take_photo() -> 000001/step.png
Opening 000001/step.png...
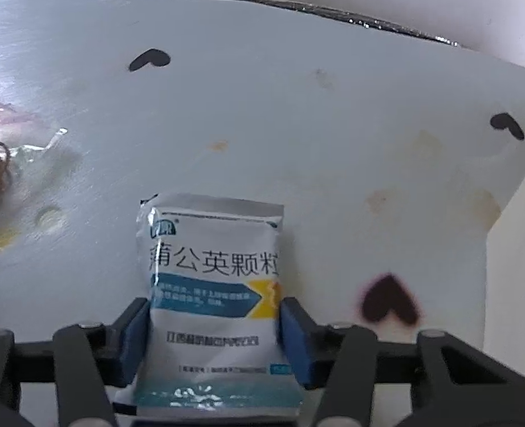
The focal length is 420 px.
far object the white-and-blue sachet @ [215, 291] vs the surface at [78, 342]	the white-and-blue sachet @ [215, 291]
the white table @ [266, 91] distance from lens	26.4 centimeters
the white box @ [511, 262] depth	15.8 centimeters
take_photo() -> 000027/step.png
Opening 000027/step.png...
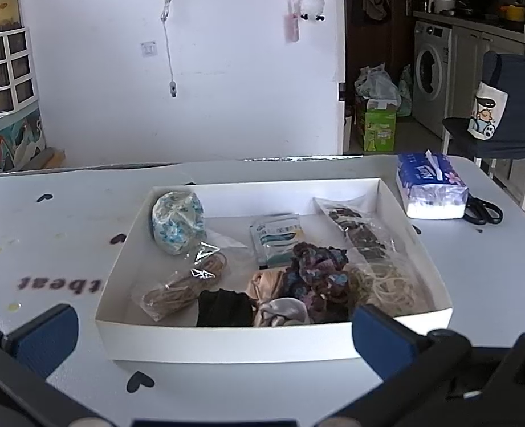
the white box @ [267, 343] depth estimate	34.6 centimeters
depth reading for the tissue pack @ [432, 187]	54.9 centimeters
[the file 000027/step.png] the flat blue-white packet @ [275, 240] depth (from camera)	51.8 centimeters
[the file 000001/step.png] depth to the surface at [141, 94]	26.0 centimeters
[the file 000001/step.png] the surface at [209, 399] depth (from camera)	12.1 centimeters
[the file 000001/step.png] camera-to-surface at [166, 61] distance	28.2 centimeters
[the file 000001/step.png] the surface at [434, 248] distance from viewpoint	19.8 centimeters
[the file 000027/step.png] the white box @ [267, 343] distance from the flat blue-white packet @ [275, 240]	18.9 centimeters
